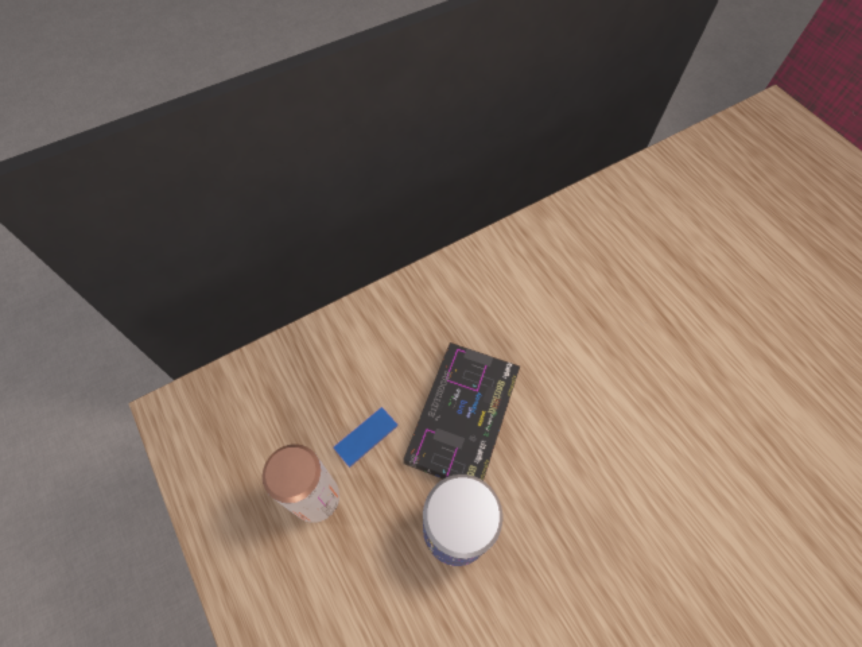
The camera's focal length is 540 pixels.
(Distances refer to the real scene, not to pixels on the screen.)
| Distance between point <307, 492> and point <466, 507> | 0.145 m |
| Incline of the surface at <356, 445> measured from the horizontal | 0 degrees |
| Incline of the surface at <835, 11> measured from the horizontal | 90 degrees |
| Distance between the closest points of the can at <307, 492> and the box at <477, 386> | 0.078 m |
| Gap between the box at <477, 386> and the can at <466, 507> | 0.008 m |
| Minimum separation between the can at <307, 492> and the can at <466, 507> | 0.097 m |
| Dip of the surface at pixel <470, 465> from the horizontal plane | 0 degrees |
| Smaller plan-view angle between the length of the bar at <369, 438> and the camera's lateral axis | 42 degrees |
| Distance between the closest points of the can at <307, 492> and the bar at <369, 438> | 0.022 m |
